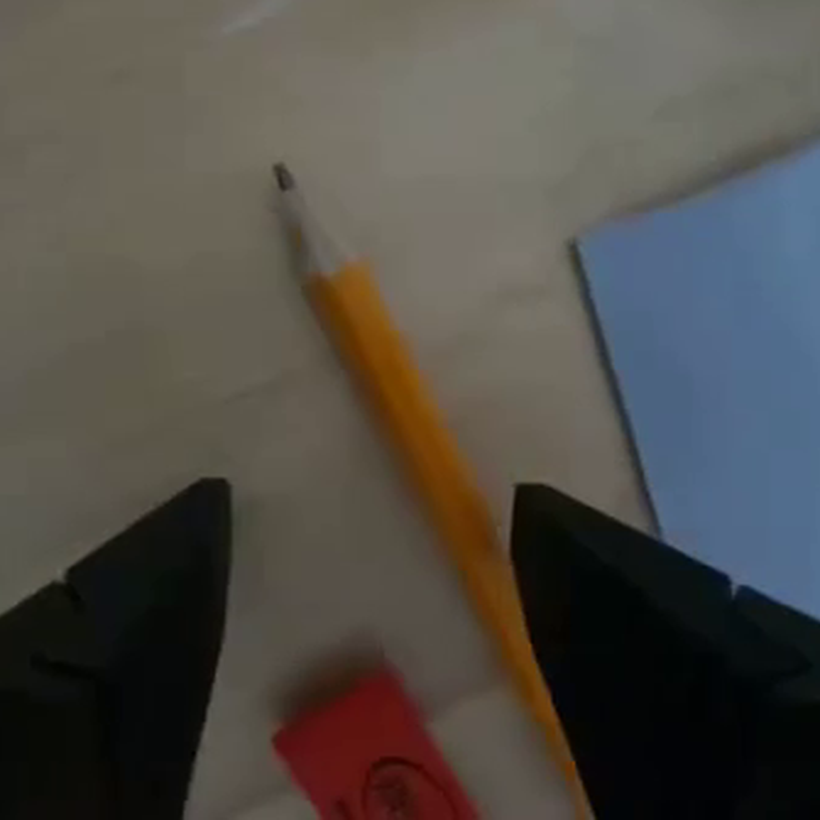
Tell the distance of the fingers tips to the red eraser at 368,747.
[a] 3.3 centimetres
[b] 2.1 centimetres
a
